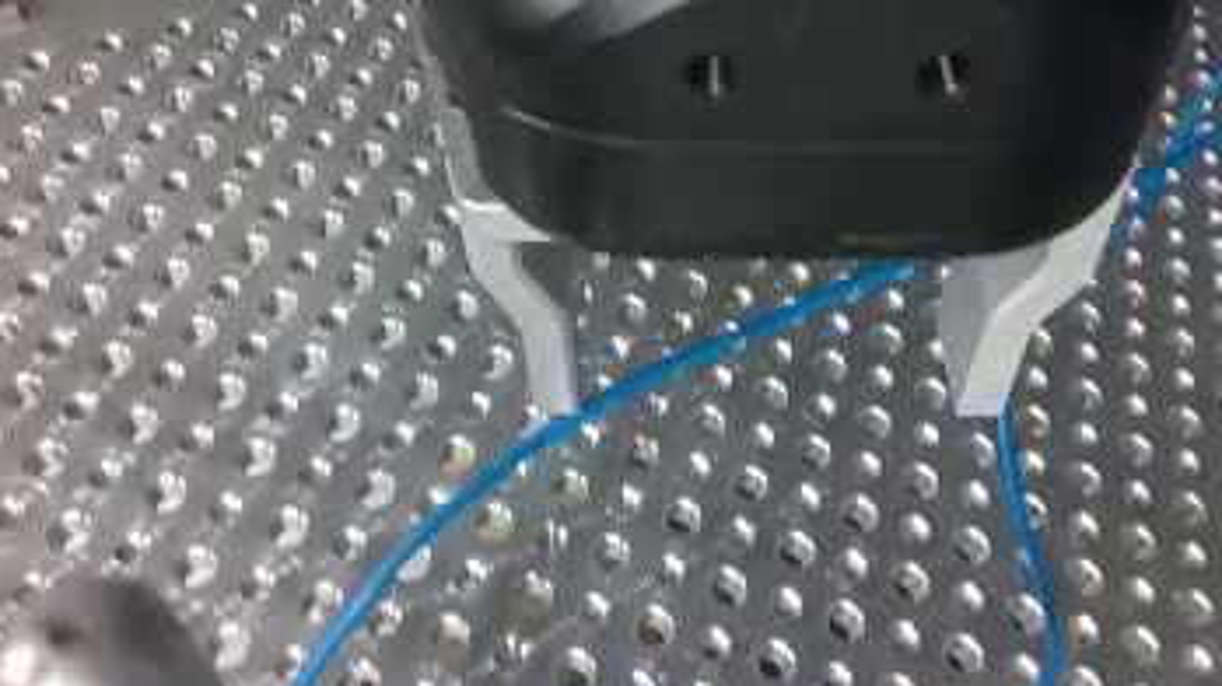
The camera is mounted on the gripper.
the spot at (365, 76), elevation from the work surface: 0.0 inches.
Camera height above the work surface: 9.1 inches.
